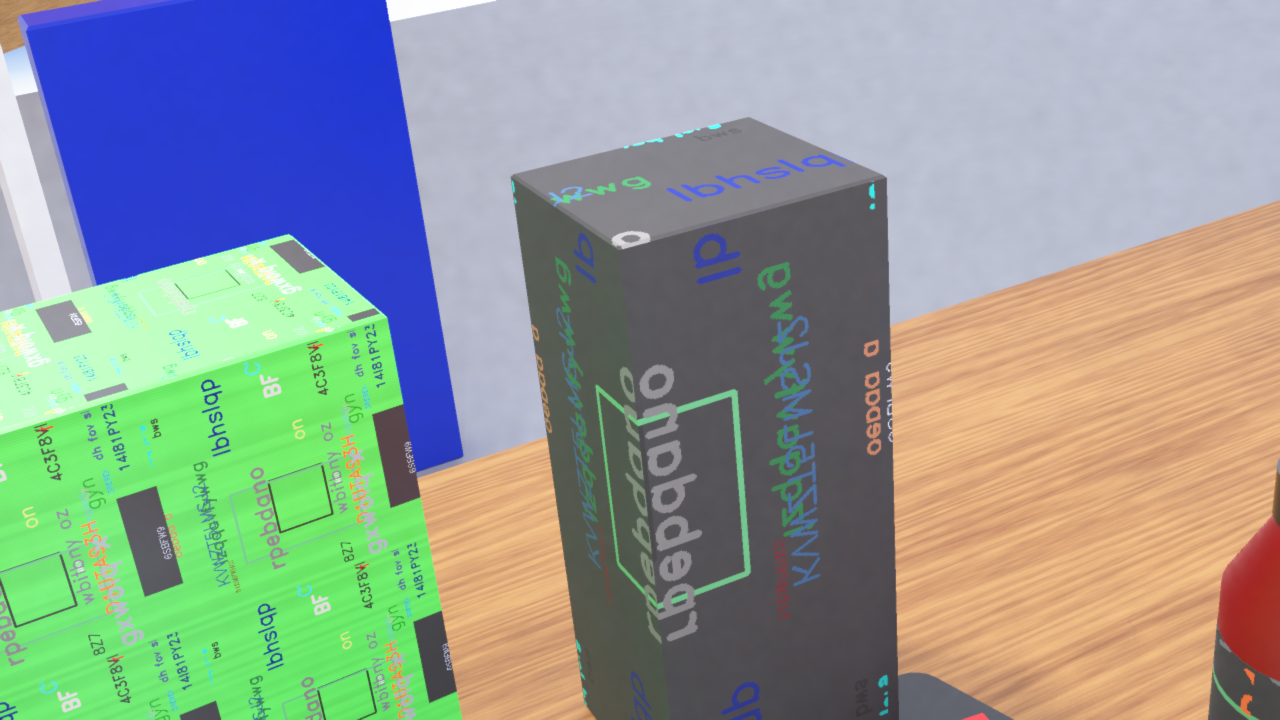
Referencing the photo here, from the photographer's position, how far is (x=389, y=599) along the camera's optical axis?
1.024 ft

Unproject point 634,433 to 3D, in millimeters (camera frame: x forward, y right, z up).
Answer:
(372, -1, -19)

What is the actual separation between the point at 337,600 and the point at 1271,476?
40.7 centimetres

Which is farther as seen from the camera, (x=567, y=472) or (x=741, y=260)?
(x=567, y=472)

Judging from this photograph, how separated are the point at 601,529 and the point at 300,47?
145.4cm

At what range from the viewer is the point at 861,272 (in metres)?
0.383

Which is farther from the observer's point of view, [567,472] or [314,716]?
[567,472]

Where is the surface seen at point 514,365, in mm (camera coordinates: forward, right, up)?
(2316, -198, -9)

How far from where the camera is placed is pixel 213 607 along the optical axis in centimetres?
29.2

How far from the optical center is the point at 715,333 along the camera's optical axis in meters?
0.369

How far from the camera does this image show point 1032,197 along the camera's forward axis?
275.9 centimetres

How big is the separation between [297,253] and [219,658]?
89 mm

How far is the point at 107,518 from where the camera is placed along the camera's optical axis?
0.274 m

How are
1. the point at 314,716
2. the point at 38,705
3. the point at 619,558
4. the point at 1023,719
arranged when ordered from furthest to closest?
1. the point at 1023,719
2. the point at 619,558
3. the point at 314,716
4. the point at 38,705

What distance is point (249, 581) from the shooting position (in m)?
0.294

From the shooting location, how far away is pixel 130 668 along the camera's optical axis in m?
0.287

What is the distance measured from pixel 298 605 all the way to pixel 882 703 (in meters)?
0.211
